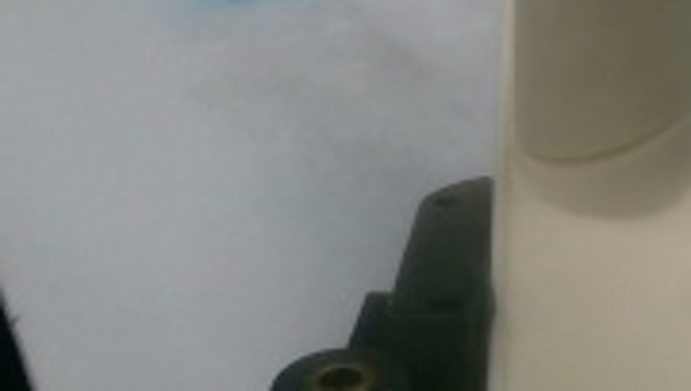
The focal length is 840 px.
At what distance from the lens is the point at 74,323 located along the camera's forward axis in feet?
0.661

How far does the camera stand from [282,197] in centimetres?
21.7

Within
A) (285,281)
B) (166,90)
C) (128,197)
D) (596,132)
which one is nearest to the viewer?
(596,132)

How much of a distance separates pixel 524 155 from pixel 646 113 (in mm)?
19

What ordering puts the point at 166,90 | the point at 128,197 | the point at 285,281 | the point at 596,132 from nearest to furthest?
the point at 596,132, the point at 285,281, the point at 128,197, the point at 166,90

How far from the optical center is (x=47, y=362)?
196 millimetres

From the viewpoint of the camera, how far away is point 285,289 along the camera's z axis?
199 mm

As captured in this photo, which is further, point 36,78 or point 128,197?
point 36,78

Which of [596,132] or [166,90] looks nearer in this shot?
[596,132]

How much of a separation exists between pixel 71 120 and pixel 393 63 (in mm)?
88

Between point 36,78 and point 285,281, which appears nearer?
point 285,281

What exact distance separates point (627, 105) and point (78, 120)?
0.610 ft

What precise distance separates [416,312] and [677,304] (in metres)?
0.029

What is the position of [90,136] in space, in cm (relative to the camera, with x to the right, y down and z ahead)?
(-6.5, -1.5, 24.0)

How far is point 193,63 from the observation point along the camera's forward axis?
25.5cm

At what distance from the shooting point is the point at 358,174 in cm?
21.9

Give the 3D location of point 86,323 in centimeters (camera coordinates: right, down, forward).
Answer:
(-5.6, 2.9, 20.1)

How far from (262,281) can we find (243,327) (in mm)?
12

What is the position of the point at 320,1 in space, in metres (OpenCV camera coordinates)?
(-0.006, -0.060, 0.267)

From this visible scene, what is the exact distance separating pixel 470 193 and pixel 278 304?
0.096m

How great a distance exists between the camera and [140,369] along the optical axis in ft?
0.626

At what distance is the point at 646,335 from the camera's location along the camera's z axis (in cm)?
8.3

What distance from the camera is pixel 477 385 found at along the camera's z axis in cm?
8.1
